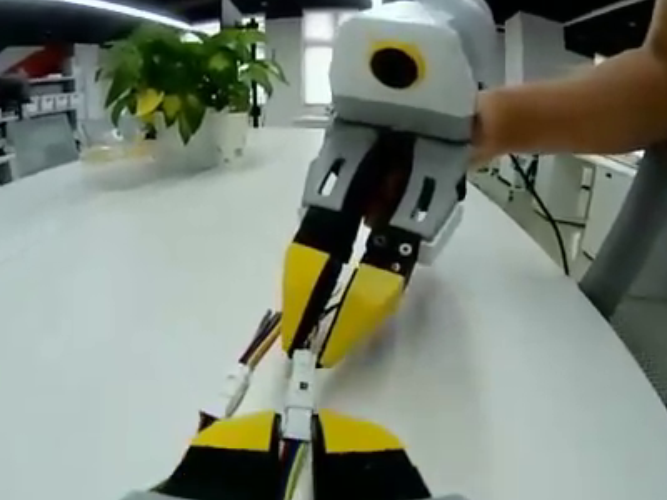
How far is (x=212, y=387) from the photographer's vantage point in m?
0.156

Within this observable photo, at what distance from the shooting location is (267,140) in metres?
1.169

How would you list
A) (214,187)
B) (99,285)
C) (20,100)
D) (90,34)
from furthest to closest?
(90,34) → (20,100) → (214,187) → (99,285)

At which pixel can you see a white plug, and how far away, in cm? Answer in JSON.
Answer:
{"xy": [300, 379], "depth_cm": 13.3}

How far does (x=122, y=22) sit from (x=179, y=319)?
672.4cm

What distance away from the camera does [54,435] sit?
106 millimetres

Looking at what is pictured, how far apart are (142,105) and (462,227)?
1.726ft

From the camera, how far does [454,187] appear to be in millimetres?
172

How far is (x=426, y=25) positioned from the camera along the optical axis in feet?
0.411

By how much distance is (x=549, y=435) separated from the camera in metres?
0.128

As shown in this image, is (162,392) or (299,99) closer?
(162,392)

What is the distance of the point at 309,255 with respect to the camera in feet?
0.559

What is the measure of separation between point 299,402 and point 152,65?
0.620m

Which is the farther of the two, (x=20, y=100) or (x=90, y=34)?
(x=90, y=34)

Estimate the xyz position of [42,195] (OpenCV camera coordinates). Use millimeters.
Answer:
(-563, -108, 507)

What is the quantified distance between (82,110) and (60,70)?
92.9 cm

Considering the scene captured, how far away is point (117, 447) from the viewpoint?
0.112 metres

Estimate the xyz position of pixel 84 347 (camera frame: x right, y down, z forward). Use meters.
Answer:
(-0.148, 0.059, 0.166)
